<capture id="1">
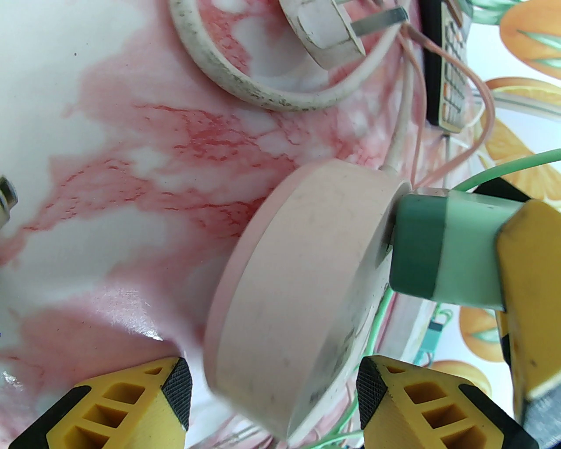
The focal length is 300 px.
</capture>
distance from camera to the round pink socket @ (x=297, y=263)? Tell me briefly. The round pink socket @ (x=297, y=263) lies at roughly 6.6 cm from the camera.
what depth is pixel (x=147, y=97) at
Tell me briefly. Pixel (x=147, y=97) is at a depth of 6.4 cm.
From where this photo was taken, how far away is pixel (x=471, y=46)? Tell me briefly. Seen from the camera, pixel (x=471, y=46) lies at a depth of 31.9 cm.
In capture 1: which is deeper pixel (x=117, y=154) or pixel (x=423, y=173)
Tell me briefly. Between pixel (x=117, y=154) and pixel (x=423, y=173), the more distant from the lens is pixel (x=423, y=173).
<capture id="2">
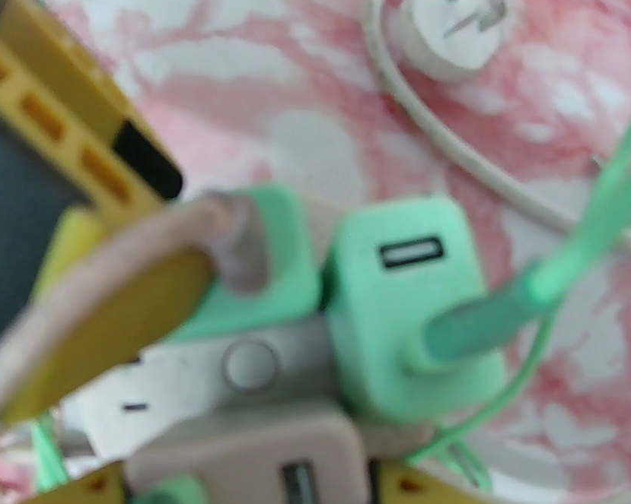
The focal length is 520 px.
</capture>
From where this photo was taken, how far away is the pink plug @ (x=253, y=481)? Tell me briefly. The z-distance from the camera to the pink plug @ (x=253, y=481) is 7.4 cm.
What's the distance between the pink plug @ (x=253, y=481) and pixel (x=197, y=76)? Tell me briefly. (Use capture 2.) From the pink plug @ (x=253, y=481) to pixel (x=197, y=76) it is 16.3 cm.
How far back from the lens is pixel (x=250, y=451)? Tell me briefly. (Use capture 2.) The z-distance from the camera to pixel (x=250, y=451) is 7.4 cm.
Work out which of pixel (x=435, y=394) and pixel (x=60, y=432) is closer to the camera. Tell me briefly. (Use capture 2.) Of pixel (x=435, y=394) and pixel (x=60, y=432), the one in front from the camera's view is pixel (x=435, y=394).
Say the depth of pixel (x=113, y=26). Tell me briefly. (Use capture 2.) Pixel (x=113, y=26) sits 20.6 cm from the camera.
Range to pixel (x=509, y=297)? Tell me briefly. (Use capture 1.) The range from the camera to pixel (x=509, y=297) is 4.6 cm.
